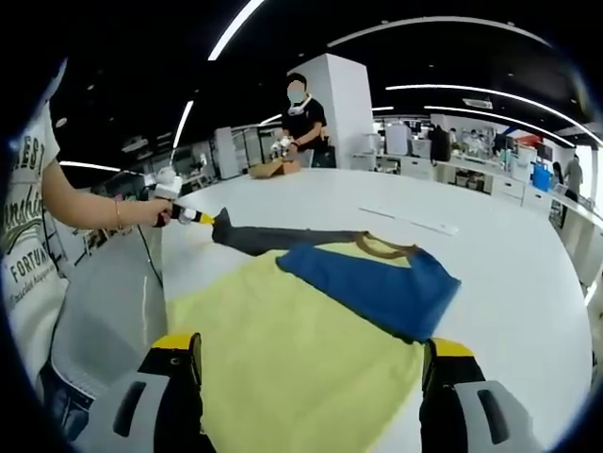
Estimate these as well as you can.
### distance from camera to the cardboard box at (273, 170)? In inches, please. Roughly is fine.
52 inches

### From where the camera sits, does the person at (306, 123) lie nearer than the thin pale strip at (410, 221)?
no

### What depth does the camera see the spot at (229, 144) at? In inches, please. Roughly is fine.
194 inches

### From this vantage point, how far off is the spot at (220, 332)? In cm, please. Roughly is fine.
24 centimeters

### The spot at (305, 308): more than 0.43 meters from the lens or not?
no

